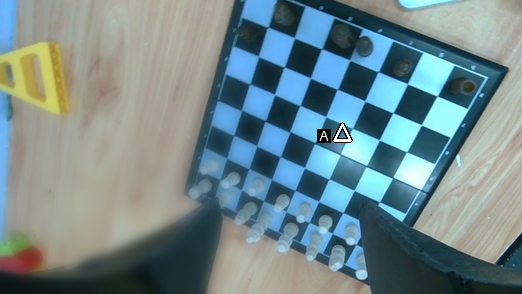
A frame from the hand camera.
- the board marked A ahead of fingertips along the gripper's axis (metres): 0.16
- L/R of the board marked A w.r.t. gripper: right
